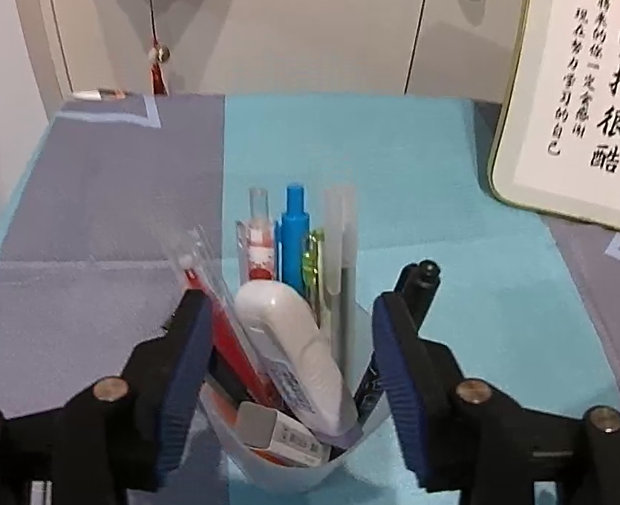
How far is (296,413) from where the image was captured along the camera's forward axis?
167 mm

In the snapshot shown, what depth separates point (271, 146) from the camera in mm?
370

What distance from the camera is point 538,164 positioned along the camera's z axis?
328 millimetres

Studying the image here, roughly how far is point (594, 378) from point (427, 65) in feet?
1.678

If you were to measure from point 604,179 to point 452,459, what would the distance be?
0.345 m

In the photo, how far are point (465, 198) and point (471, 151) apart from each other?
2.47 inches

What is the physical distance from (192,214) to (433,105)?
0.262 metres

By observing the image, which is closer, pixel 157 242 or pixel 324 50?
pixel 157 242

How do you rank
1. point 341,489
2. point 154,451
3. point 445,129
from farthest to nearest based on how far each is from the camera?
point 445,129 > point 341,489 > point 154,451

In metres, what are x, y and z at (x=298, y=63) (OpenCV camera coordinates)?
(-0.015, -0.266, 0.606)

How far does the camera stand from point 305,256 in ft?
0.535

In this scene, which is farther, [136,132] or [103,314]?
[136,132]

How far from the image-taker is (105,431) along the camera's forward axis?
2.73 inches

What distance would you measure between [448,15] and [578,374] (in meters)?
0.503

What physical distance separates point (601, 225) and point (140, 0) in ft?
1.961

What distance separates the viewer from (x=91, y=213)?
0.310 m

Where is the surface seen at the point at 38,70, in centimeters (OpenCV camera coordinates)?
(-38.6, -24.5, 52.5)

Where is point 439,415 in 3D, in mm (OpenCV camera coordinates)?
(24, 30, 78)

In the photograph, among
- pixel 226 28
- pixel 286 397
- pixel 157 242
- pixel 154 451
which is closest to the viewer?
pixel 154 451

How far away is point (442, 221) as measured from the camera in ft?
1.092

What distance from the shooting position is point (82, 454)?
0.063m

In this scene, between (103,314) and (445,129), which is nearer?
(103,314)

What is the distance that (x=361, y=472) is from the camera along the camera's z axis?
0.724 ft
